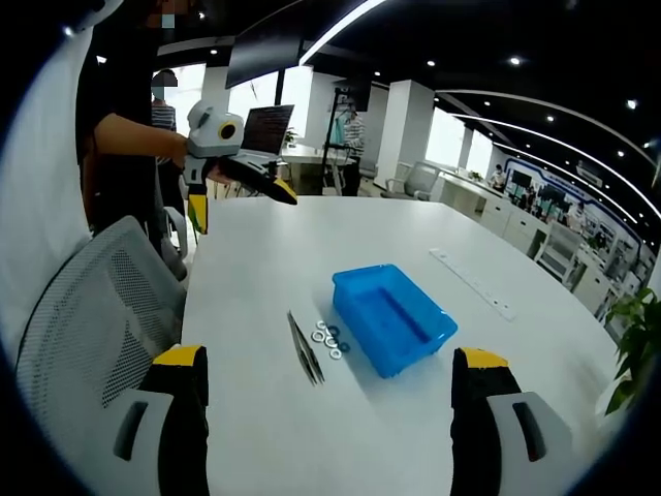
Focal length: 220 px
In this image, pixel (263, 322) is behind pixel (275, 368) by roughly 0.06 m.
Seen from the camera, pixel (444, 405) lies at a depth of 0.20 m.
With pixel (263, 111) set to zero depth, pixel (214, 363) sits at -0.61 m.
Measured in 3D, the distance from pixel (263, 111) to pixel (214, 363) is 1.01 m.
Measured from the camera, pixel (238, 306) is 0.30 m away.
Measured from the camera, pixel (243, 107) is 3.22 m away.
